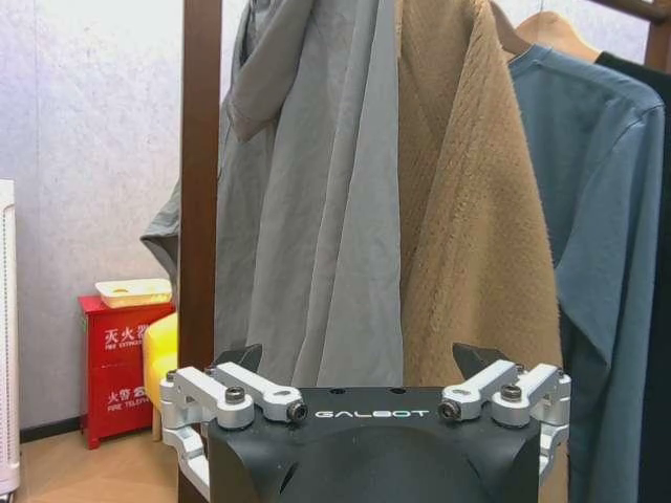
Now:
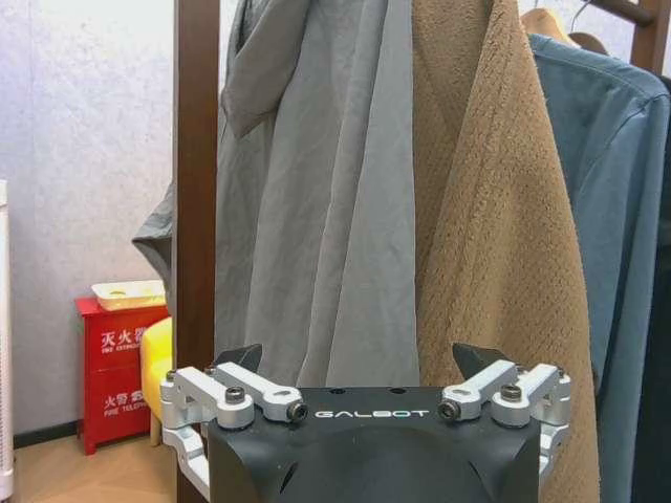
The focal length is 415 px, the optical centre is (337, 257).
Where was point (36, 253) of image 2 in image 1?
[40, 251]
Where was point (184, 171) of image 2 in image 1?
[190, 173]
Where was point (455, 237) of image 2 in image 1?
[438, 235]
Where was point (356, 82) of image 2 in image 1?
[349, 97]
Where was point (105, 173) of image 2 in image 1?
[108, 173]
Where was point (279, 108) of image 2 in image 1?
[280, 116]
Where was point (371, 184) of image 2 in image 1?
[361, 188]
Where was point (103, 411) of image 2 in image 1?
[106, 406]
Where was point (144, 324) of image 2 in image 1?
[146, 321]
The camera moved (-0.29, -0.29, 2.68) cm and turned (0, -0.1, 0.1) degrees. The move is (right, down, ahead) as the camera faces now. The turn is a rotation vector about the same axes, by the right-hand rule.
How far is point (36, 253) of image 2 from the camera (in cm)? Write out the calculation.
Same point in image 1: (40, 251)
Lens distortion: small
Without the rotation = (40, 251) rotated by (0, 0.1, -0.1) degrees = (41, 252)
Shift in x = 41 − 36 = 5 px, too small to triangulate
Depth ≈ 129.3 cm
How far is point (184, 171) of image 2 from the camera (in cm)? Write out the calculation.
Same point in image 1: (190, 173)
Lens distortion: small
Without the rotation = (190, 173) rotated by (0, 0.1, -0.1) degrees = (191, 173)
Shift in x = 191 − 184 = 7 px, too small to triangulate
Depth ≈ 38.0 cm
